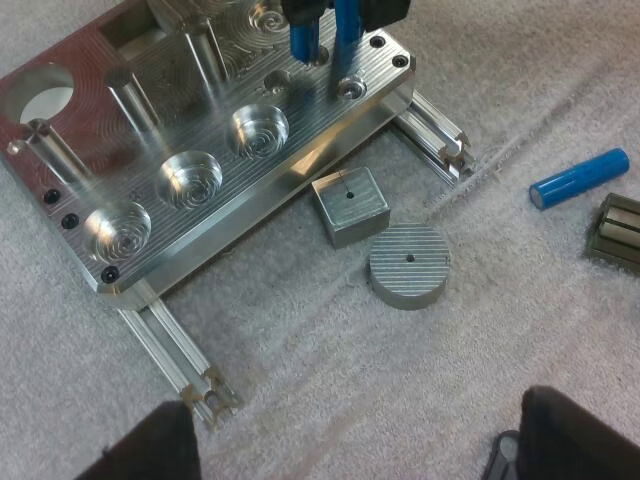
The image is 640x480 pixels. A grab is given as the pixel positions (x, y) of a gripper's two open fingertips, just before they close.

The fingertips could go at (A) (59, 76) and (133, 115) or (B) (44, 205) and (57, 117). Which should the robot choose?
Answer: B

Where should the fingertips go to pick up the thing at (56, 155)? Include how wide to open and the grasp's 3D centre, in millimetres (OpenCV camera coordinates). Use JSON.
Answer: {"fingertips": [[34, 180], [87, 139]], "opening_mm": 39, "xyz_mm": [-163, -55, 368]}

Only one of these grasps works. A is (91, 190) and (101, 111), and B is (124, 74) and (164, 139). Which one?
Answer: B

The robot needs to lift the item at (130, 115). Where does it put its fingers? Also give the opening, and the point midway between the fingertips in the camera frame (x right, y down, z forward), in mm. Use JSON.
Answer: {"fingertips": [[108, 124], [166, 94]], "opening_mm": 40, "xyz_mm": [-121, -88, 380]}

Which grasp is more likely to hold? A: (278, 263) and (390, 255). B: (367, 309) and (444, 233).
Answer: B

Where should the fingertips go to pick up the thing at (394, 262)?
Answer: [[353, 265], [463, 278]]

